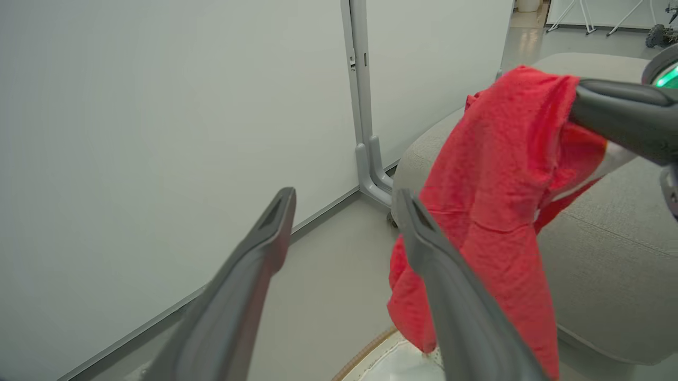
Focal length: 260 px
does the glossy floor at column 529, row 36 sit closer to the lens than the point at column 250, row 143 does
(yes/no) No
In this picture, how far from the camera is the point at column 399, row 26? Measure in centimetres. 76 cm
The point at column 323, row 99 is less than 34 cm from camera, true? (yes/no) No
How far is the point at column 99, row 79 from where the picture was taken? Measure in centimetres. 39 cm
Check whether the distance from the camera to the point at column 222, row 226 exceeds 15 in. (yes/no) Yes
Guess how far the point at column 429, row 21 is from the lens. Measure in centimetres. 84 cm
